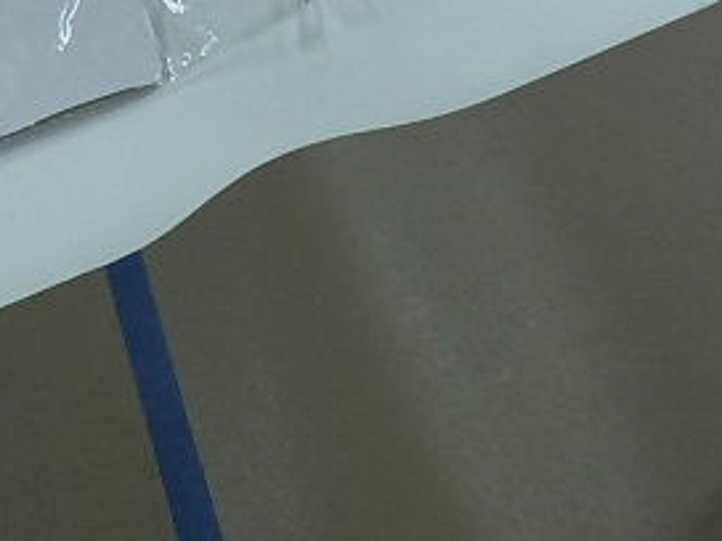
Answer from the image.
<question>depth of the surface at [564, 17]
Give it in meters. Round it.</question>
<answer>The camera sees the surface at [564, 17] at a depth of 0.46 m.</answer>
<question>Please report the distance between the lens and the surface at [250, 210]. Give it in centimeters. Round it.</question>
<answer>The distance between the lens and the surface at [250, 210] is 31 cm.</answer>
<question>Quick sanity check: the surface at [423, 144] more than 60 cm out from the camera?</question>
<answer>Nope.</answer>
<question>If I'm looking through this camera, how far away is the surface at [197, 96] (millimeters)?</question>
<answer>The estimated depth of the surface at [197, 96] from the camera is 485 mm.</answer>
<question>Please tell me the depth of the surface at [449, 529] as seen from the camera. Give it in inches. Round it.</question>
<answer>The range from the camera to the surface at [449, 529] is 10 in.</answer>
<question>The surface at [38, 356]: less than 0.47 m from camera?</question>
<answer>Yep.</answer>
